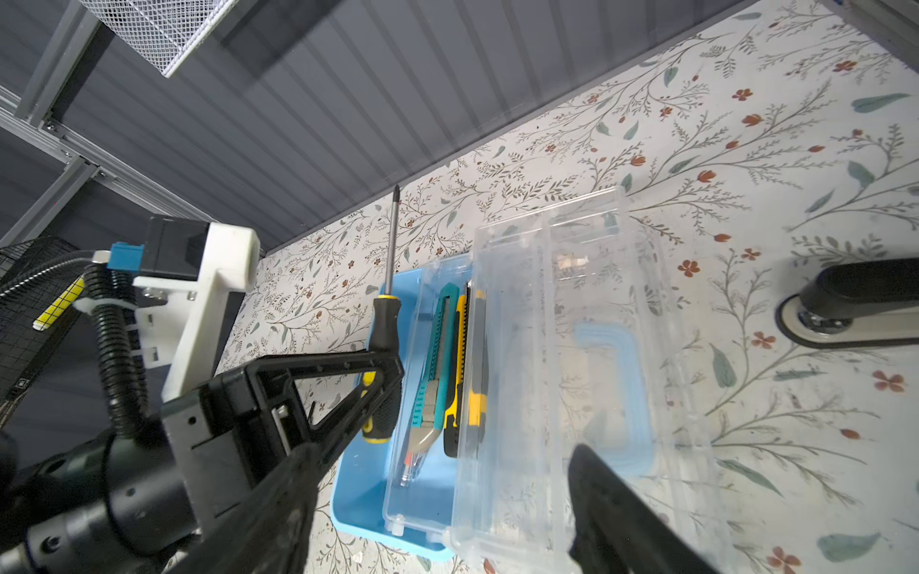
(1) How far is the screwdriver at (384, 333) displaced sideways from the gripper fingers, in centimeters?
Solution: Left by 3.5 cm
(2) How far must you still advance to be level with the screwdriver at (384, 333), in centimeters?
Solution: 10.6 cm
